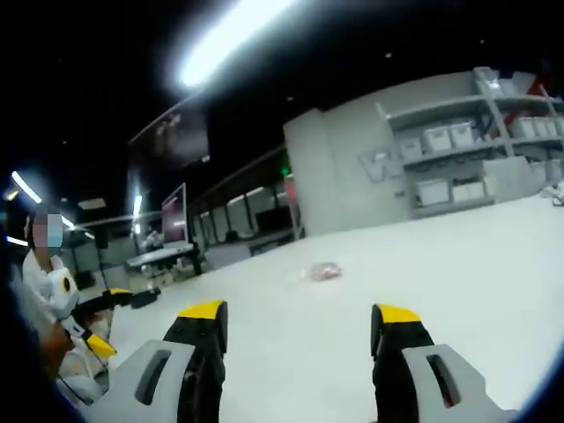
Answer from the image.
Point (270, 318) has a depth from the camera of 277 mm.
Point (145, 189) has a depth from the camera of 670 mm.
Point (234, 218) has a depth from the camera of 4696 mm.
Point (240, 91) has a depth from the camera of 2141 mm.
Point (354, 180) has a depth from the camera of 2771 mm.
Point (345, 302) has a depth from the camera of 281 mm.
